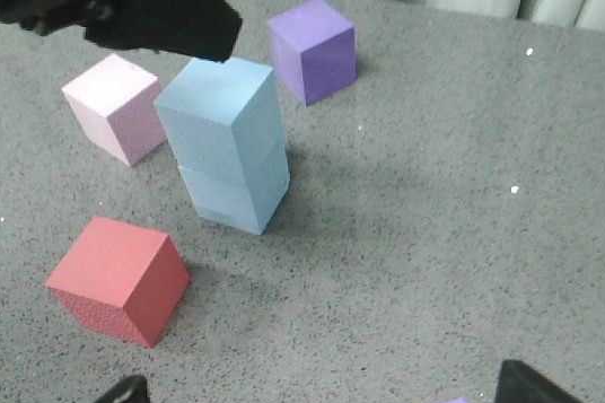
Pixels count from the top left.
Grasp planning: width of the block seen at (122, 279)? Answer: 8.2 centimeters.
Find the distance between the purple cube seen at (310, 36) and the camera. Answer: 50.1 centimeters.
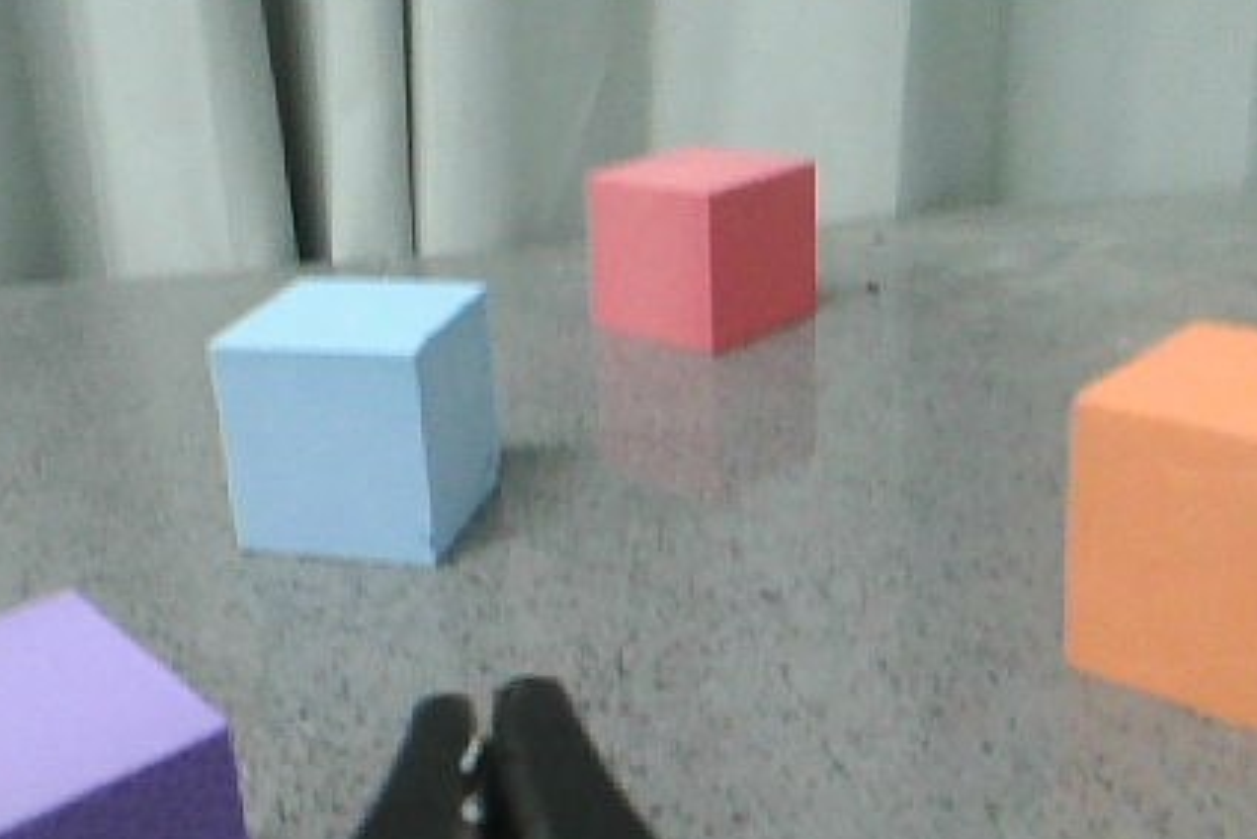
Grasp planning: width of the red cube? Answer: 8.4 centimeters.
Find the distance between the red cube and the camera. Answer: 51.4 centimeters.
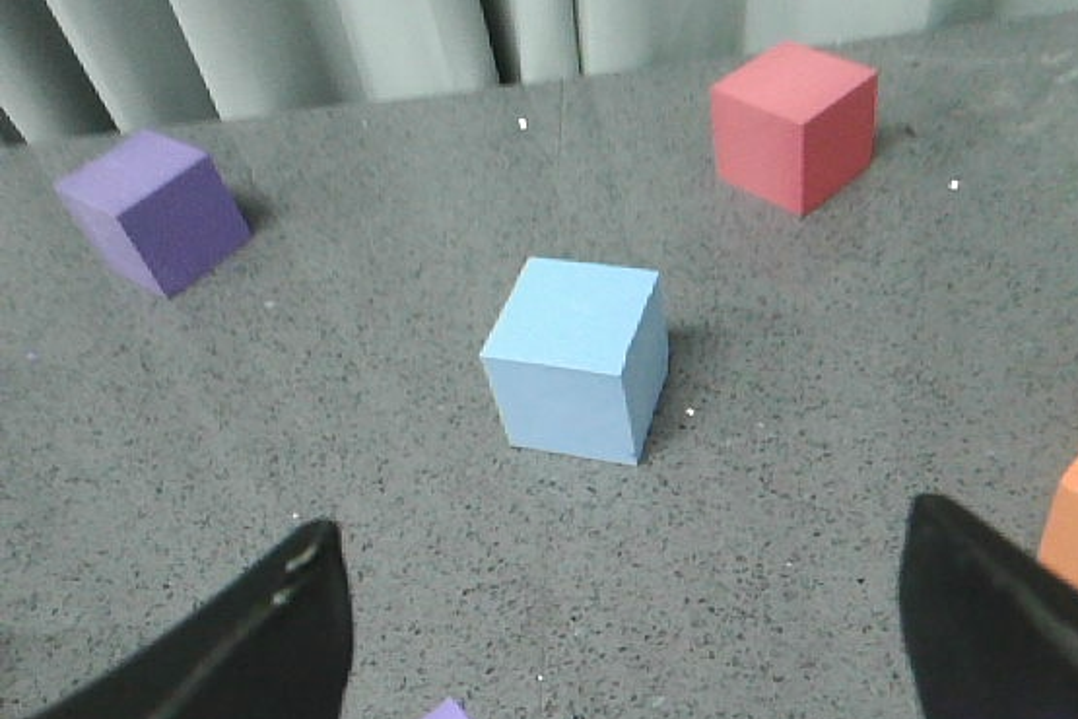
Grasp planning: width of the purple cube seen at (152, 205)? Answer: 7.9 centimeters.
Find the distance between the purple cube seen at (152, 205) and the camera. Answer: 49.9 centimeters.
